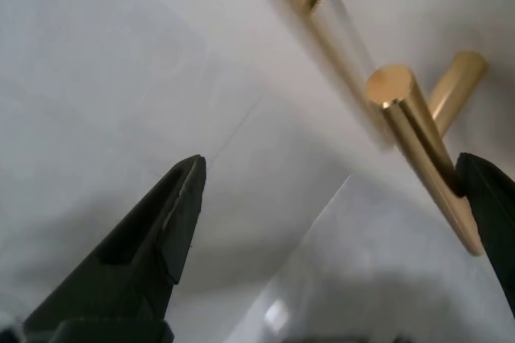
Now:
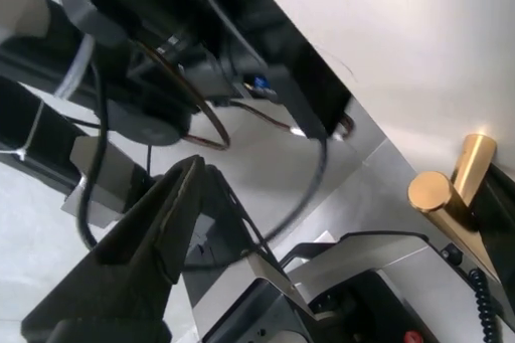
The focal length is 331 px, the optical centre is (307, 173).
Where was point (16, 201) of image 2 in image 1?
out of view
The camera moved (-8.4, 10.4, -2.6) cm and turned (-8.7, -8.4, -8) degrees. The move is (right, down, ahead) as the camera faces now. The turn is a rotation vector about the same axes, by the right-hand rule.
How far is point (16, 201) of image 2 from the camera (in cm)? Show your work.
In image 1: out of view, so can't triangulate
Estimated depth: about 68.1 cm
